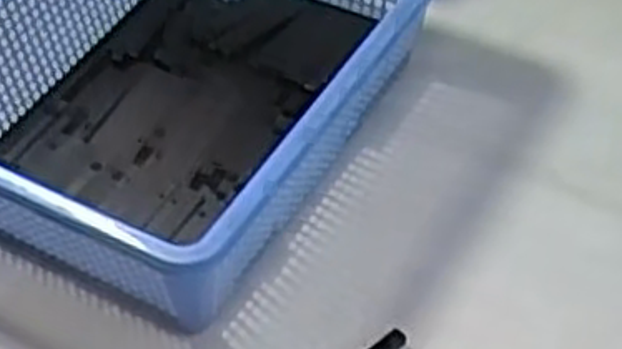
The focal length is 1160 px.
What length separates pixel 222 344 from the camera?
2.035ft

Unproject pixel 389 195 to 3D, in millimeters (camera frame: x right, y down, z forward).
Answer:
(46, 12, 689)

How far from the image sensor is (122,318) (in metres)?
0.639

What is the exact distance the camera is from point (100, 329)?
24.98 inches

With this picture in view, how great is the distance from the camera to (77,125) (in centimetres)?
72.4

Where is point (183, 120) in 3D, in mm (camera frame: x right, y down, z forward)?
(-80, -34, 721)

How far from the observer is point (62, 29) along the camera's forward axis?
0.760m

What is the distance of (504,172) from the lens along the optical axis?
2.254 feet

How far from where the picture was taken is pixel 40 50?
74.8cm

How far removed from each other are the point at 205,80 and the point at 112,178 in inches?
4.09

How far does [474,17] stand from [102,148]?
0.272 meters

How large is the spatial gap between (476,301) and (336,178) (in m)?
0.125

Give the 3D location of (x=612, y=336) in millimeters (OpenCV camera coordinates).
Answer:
(150, 81, 597)

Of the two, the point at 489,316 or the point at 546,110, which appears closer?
the point at 489,316

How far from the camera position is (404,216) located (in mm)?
675

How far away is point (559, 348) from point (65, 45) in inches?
14.90

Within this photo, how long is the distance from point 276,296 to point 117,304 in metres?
0.090

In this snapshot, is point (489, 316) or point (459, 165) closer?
point (489, 316)

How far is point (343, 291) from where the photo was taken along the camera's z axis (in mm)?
643

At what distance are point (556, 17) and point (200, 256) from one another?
0.355 m
